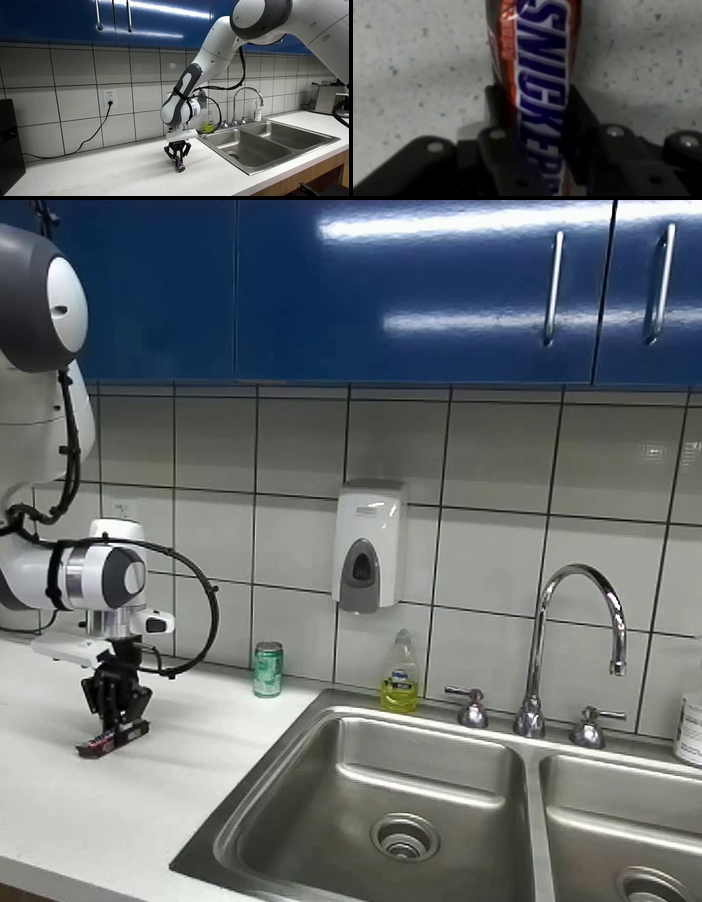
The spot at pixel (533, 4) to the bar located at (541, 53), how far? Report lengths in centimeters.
1.6 cm
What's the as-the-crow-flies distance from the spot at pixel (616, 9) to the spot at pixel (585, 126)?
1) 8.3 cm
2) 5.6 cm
2
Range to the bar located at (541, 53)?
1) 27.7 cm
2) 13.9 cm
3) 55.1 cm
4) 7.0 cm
2
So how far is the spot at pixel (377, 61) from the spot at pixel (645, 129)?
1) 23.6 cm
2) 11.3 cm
2
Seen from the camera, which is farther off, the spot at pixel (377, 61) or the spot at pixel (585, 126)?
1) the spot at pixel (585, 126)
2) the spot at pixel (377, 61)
2
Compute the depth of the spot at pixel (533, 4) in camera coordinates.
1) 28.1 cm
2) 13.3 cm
2
